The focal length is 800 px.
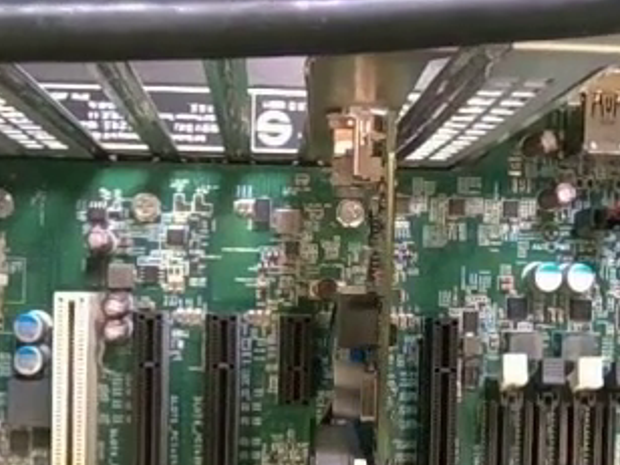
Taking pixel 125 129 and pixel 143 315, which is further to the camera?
pixel 143 315

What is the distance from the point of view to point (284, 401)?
221 millimetres

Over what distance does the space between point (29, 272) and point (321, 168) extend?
0.290ft

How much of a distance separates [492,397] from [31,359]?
5.14 inches

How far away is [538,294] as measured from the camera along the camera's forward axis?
0.756 feet

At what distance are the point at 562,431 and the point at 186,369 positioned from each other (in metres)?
0.109

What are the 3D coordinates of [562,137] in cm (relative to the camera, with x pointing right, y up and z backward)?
(7.2, 2.7, -23.1)

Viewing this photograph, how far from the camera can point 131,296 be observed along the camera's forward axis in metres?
0.224

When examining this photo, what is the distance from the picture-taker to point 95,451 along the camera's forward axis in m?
0.215

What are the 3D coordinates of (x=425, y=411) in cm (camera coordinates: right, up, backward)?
(3.3, -5.1, -22.2)

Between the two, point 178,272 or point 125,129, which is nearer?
point 125,129

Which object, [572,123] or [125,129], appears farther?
[572,123]

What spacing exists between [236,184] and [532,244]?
3.44 inches

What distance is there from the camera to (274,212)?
229 mm

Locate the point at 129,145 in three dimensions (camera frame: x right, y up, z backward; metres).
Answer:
(-0.048, 0.023, -0.214)

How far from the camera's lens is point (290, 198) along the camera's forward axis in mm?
230

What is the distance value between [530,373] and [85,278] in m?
0.127

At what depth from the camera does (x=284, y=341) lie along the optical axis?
22.1 cm

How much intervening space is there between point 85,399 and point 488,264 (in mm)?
120

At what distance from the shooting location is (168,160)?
0.227m

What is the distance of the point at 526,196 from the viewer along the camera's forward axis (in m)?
0.234
